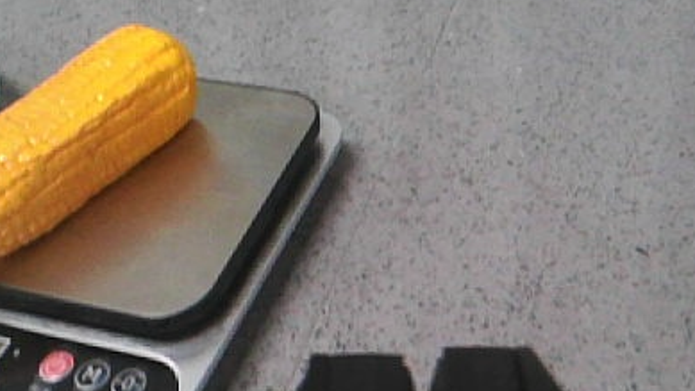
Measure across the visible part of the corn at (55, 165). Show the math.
Physical span ≈ 4.5 cm
Opposite edges: (11, 107), (84, 202)
Span in the image = √((84 - 11)² + (202 - 107)²) = 120 px
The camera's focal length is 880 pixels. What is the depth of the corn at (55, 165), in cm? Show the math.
Distance from the camera = focal length × physical span / span in the image = 880 × 4.5 / 120 = 33.0 cm
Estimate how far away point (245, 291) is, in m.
0.336
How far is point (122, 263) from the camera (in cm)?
33.2
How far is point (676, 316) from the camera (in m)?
0.345
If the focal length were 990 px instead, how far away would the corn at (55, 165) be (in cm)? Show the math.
Distance from the camera = focal length × physical span / span in the image = 990 × 4.5 / 120 = 37.1 cm
